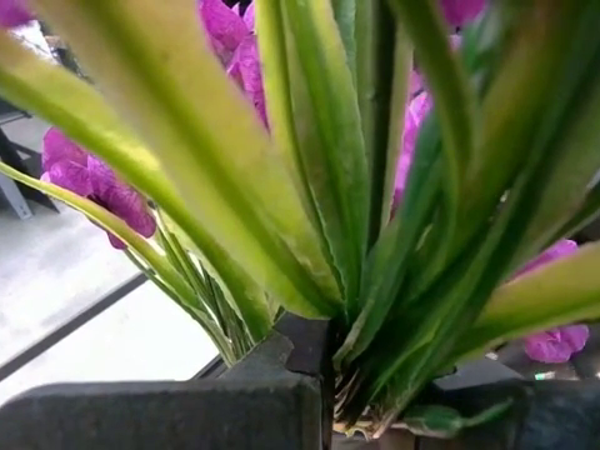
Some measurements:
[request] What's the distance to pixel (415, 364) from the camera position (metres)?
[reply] Its depth is about 0.064 m.
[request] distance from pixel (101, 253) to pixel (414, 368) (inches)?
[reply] That's roughly 90.3 in.
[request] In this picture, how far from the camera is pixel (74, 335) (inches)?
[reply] Close to 64.5 in.
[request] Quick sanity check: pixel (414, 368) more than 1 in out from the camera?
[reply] yes
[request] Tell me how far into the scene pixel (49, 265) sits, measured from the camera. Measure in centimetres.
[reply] Looks like 205.8 cm.
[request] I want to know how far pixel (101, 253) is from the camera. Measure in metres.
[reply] It's 2.104 m away.
